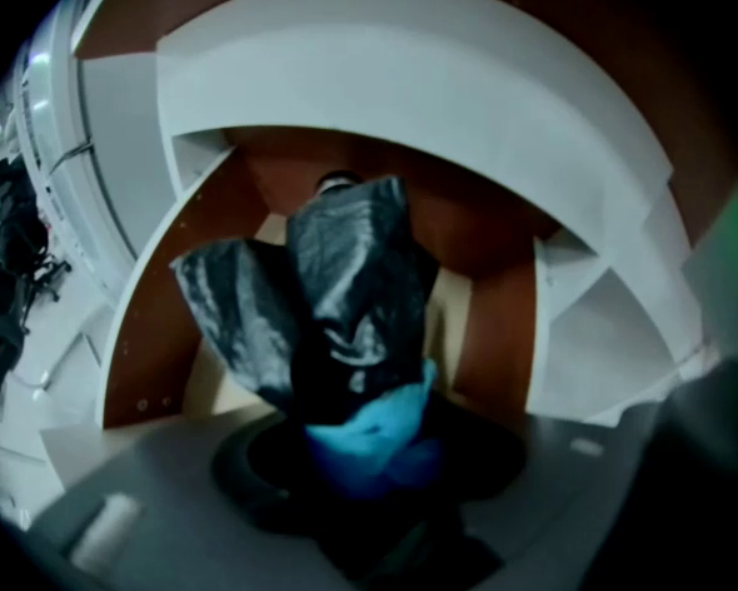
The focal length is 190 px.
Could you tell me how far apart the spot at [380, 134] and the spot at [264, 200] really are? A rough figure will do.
About 18 centimeters
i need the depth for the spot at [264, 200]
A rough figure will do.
About 19 centimeters
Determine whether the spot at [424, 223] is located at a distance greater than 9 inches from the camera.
No
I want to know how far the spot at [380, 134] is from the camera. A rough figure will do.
About 7 centimeters
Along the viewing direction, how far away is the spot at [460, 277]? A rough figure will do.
About 21 centimeters
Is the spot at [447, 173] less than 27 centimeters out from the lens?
Yes
